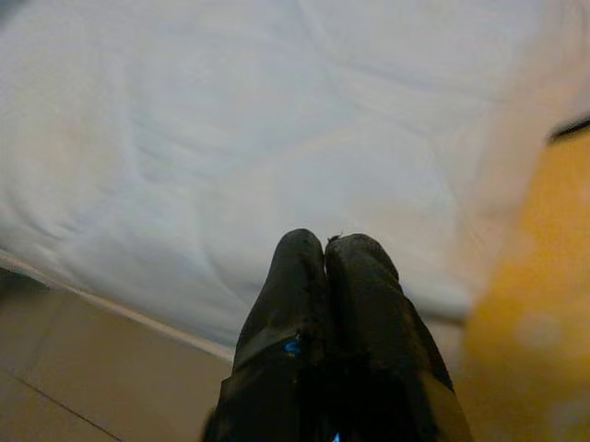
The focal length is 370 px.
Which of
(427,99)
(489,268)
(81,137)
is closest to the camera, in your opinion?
(489,268)

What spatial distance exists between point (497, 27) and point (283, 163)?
0.108 meters

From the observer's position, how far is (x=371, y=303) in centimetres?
6.7

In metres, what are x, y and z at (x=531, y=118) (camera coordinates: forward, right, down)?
(0.139, 0.089, -0.037)

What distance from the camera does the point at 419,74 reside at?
16.0 cm

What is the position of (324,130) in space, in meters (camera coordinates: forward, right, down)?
(0.163, 0.013, -0.038)

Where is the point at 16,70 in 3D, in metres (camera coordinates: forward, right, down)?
(0.243, -0.182, -0.096)

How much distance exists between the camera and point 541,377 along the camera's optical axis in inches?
4.28

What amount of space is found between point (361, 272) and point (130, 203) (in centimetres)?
14.4

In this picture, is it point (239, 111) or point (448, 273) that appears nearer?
point (448, 273)

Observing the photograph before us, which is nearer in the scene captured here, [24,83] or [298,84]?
[298,84]

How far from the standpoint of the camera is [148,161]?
186mm

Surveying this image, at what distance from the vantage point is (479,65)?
0.153 meters

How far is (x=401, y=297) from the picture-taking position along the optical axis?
0.069 metres

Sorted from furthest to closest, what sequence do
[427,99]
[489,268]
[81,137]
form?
[81,137] > [427,99] > [489,268]

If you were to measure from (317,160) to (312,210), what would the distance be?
0.89 inches

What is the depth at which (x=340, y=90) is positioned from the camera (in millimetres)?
169

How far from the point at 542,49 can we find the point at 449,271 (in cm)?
9.9

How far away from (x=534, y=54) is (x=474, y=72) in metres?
0.023

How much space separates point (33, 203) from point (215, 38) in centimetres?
13.8

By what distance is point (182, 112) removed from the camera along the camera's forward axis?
7.50 inches

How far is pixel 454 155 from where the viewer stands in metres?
0.143

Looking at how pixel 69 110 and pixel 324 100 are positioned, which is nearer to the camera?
pixel 324 100
